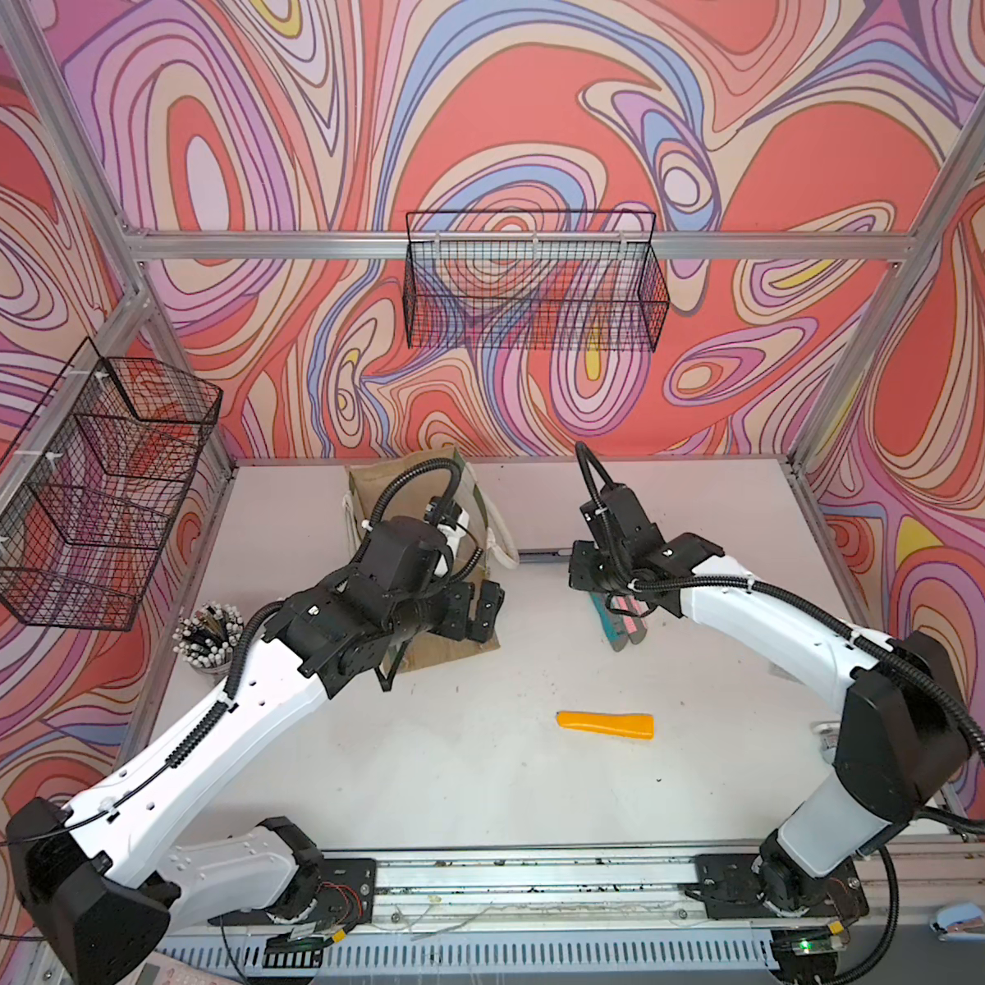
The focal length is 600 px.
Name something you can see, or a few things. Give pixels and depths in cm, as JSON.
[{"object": "orange utility knife", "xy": [616, 725], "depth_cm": 88.1}, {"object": "small blue stapler", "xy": [966, 918], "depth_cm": 71.4}]
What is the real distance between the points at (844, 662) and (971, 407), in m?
0.576
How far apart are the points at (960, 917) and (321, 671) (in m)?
0.814
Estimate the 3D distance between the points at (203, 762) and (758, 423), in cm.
113.9
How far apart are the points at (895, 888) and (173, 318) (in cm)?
131.2
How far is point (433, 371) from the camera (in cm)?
110.9
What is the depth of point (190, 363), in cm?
106.5
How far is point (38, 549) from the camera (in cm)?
71.0
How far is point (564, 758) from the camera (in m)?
0.862
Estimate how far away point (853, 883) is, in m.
0.749
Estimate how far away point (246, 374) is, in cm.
110.8
